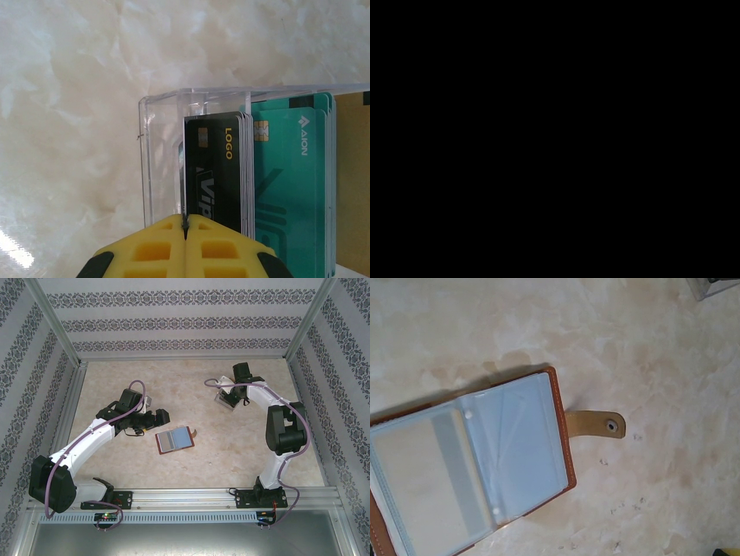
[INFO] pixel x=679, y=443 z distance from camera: 0.397 meters
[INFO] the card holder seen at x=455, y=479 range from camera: 0.212 meters
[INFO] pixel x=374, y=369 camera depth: 0.189 meters
